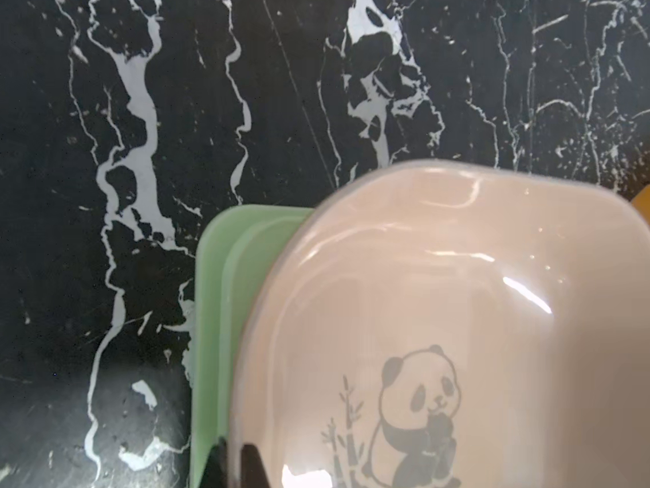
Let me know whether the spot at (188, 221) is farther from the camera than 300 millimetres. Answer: no
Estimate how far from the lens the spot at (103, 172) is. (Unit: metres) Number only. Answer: 0.114
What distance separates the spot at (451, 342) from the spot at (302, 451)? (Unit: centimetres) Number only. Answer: 5.6
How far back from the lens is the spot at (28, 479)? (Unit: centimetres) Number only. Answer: 10.4
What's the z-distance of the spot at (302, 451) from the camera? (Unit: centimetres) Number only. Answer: 10.7
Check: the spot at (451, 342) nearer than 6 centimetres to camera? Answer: no
